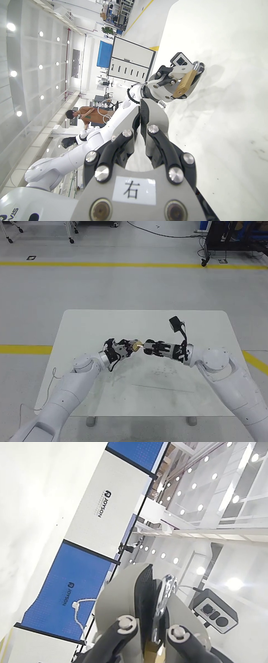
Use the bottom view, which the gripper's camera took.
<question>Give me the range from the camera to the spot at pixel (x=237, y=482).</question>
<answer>954.1cm from the camera.</answer>
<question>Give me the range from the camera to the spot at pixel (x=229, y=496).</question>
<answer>977.6cm from the camera.</answer>
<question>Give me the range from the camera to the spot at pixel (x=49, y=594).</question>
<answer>327.4cm from the camera.</answer>
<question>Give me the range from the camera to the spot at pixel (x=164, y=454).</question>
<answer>314.8cm from the camera.</answer>
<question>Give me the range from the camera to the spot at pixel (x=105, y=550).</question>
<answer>324.8cm from the camera.</answer>
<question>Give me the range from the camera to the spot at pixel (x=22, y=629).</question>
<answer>340.7cm from the camera.</answer>
